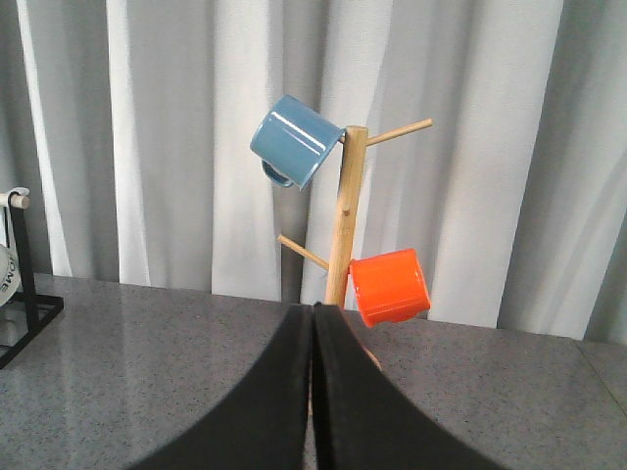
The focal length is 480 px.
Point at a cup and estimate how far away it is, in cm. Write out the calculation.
Location: (295, 139)
Endpoints: (262, 122), (320, 164)
Apparent span = √((320 − 262)² + (164 − 122)²) = 72 px
Physical span ≈ 6.8 cm
Distance from the camera = focal length × physical span / apparent span = 480 × 6.8 / 72 = 45.3 cm
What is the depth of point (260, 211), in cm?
65.6
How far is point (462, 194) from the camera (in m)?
0.62
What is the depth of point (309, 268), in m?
0.69
